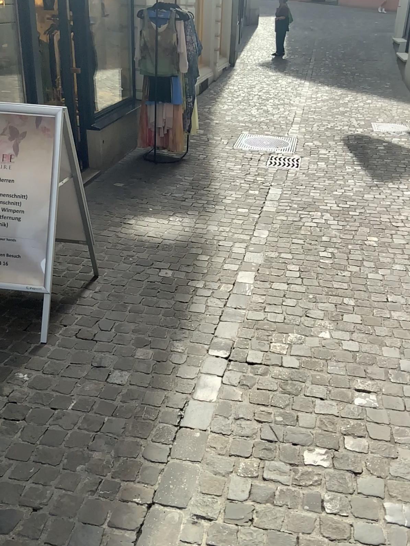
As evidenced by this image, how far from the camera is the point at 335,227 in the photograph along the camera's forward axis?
14.6 feet

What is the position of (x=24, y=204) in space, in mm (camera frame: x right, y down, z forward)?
(-891, -341, 2710)

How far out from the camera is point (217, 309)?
10.4ft

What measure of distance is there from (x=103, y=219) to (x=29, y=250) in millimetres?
1698

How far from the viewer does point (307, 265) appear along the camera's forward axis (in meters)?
3.75

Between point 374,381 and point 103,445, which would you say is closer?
point 103,445

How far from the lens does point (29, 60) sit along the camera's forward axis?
415cm

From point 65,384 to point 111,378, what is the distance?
205 millimetres

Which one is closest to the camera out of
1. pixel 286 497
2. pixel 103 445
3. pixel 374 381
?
pixel 286 497

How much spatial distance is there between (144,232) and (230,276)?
954mm

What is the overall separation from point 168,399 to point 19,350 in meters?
0.81

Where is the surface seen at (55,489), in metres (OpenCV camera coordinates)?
(-0.52, 0.75, 1.93)

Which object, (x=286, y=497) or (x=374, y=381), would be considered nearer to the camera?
(x=286, y=497)

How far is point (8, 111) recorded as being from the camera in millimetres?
2655

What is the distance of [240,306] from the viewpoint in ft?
10.5

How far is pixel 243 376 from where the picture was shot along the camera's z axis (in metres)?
2.57

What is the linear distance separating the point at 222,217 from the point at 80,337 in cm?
209

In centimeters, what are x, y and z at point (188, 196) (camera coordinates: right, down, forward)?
(-15, -70, 498)

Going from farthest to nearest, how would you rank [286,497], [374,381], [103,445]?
[374,381], [103,445], [286,497]

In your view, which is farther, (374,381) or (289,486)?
(374,381)

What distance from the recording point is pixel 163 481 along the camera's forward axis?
6.52 feet

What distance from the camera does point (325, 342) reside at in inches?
112

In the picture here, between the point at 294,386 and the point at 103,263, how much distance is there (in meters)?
1.69
